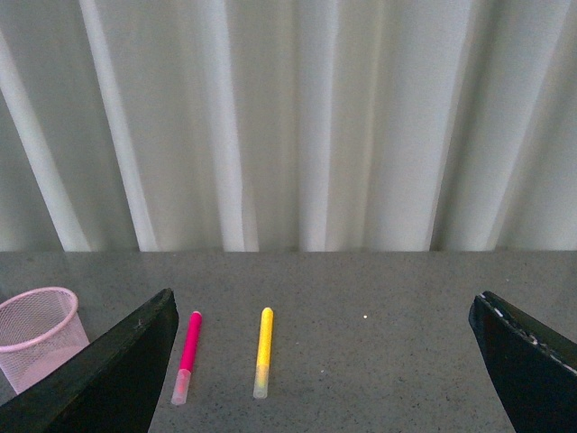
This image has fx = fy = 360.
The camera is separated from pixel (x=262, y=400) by 15.3 inches.
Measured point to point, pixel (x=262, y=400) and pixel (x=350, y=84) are 17.3 inches apart.
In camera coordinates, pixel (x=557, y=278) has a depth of 22.5 inches.
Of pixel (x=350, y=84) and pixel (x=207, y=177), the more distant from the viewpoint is pixel (x=207, y=177).
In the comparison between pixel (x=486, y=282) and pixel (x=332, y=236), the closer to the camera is pixel (x=486, y=282).
